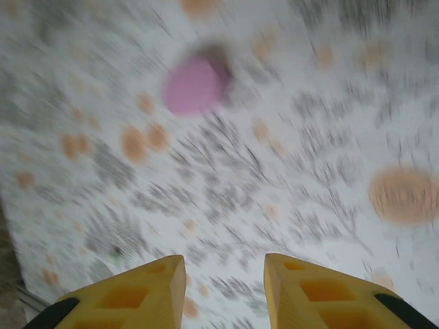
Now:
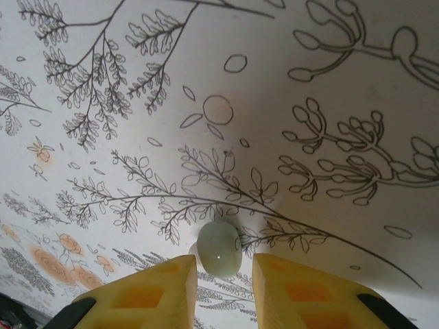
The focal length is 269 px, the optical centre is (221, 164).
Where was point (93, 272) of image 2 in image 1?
[192, 298]
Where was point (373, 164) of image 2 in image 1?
[317, 230]
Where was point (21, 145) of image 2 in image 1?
[178, 220]
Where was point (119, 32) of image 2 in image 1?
[237, 184]
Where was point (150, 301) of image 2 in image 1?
on the gripper
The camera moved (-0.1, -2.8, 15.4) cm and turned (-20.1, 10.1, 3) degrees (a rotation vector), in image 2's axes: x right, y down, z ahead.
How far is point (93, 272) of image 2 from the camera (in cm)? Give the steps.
Same point in image 1: (192, 298)
Lens distortion: small
Without the rotation = (192, 298) rotated by (20.1, -10.1, -3) degrees = (152, 199)
Disparity in y = 199 - 272 = -73 px
Pixels from centre = 199 - 164 = 35 px
Depth = (focal length * move down - pixels from centre * move ahead) / disparity = (269 * (-2.8) - 35 * 15.4) / (-73) = (-753.2 - 539) / (-73) = -1292.2 / (-73) = 17.7 cm
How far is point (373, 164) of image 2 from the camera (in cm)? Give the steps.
Same point in image 1: (317, 230)
Lens distortion: small
Without the rotation = (317, 230) rotated by (20.1, -10.1, -3) degrees = (265, 130)
Disparity in x = 265 - 373 = -108 px
Pixels from centre = 265 - 221 = 44 px
Depth = (focal length * move right - pixels from centre * move ahead) / disparity = (269 * (-0.1) - 44 * 15.4) / (-108) = (-26.9 - 677.6) / (-108) = -704.5 / (-108) = 6.5 cm
